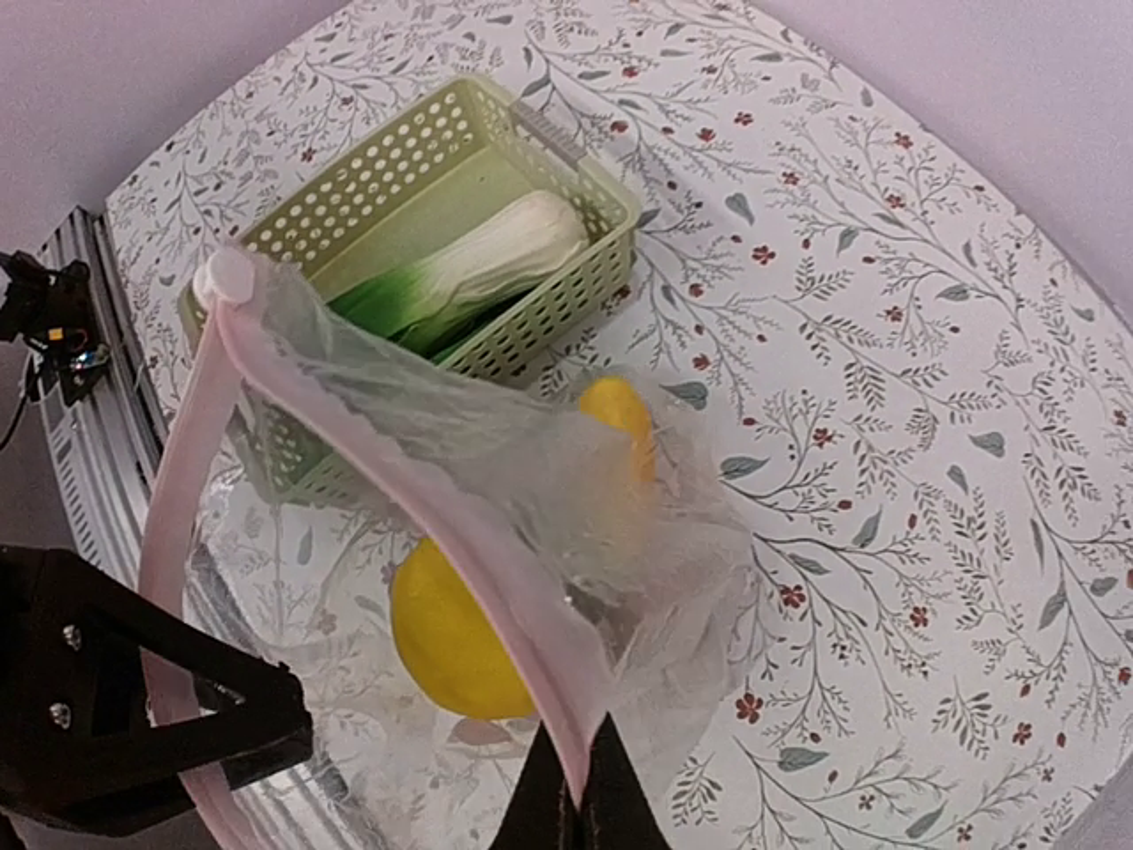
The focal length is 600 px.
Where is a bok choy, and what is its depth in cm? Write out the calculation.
Position in the image: (480, 257)
Opposite edges: (447, 244), (484, 315)
Size in pixels = sqrt((484 - 447)^2 + (315 - 244)^2) = 80 px
Real size: about 5.2 cm
Depth = focal length * real size / size in pixels = 600 * 5.2 / 80 = 39.0 cm
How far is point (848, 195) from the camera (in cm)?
42.5
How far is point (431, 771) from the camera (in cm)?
34.8
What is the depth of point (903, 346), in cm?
38.5
